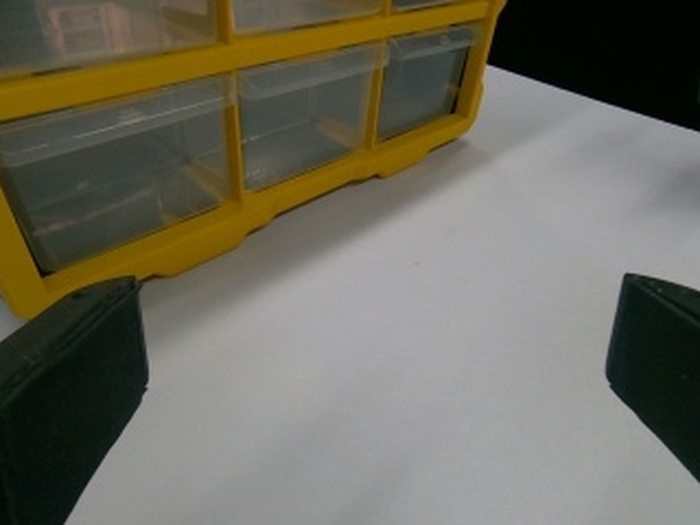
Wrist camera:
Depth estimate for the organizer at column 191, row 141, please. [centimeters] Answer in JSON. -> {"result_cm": 25}
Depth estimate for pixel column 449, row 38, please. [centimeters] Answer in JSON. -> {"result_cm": 36}
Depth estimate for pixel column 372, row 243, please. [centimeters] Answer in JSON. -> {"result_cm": 32}
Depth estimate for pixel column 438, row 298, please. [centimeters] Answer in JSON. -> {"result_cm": 28}
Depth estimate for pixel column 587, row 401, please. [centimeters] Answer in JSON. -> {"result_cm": 24}
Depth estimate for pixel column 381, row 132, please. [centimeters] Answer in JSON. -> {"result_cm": 37}
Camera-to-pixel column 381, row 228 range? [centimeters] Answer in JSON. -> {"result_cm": 33}
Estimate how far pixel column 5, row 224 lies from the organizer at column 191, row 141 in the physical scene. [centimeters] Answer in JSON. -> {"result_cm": 10}
